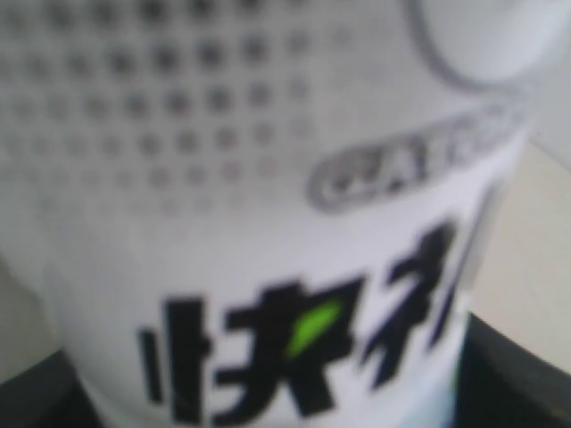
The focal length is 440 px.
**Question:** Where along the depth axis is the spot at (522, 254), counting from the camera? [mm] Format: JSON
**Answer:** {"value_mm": 224}

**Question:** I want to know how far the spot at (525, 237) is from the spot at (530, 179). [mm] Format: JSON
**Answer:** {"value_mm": 56}

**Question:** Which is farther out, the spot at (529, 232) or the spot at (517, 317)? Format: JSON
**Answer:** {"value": "spot at (529, 232)"}

